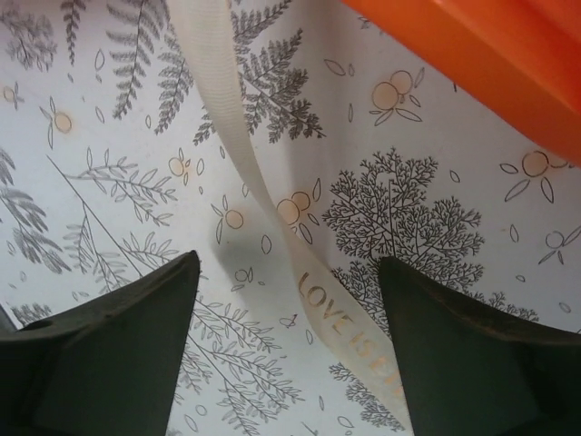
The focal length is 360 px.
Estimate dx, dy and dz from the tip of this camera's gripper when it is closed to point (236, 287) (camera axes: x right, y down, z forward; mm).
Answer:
(-24, 14, 15)

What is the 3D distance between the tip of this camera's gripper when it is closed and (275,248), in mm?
11

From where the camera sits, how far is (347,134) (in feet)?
0.461

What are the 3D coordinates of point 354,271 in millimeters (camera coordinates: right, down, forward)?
(27, 23, 154)

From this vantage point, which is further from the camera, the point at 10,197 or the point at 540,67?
the point at 10,197

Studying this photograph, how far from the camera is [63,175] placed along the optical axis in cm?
16.5

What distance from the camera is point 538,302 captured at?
0.143 m

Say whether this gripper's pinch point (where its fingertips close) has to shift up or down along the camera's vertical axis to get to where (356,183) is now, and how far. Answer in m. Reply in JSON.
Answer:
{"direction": "up", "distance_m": 0.033}

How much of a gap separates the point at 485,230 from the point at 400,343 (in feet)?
0.191

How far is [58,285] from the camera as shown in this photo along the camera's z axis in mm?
181

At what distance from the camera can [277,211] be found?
0.153 metres

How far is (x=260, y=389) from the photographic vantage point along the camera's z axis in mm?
177

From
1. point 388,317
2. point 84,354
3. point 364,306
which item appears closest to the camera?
point 84,354

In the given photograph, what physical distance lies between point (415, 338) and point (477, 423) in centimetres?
3.3

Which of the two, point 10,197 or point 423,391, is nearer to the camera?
point 423,391

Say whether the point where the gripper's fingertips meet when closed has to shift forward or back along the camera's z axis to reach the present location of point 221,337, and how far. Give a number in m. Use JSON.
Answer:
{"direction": "forward", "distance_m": 0.024}

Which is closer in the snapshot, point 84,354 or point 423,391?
point 84,354

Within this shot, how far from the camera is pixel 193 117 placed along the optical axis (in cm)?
14.9

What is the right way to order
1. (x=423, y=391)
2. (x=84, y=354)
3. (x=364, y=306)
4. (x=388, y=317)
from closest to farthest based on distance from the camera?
(x=84, y=354) < (x=423, y=391) < (x=388, y=317) < (x=364, y=306)

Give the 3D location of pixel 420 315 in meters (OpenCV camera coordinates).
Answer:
(0.037, 0.028, 0.101)

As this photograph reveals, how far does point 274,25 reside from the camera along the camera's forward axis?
135mm

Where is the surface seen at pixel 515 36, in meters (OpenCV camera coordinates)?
(0.052, -0.042, 0.082)

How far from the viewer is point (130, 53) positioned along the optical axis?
0.481ft

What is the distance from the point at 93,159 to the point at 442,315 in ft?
0.510

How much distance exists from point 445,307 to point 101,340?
0.080 meters

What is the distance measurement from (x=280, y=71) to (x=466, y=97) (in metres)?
0.070
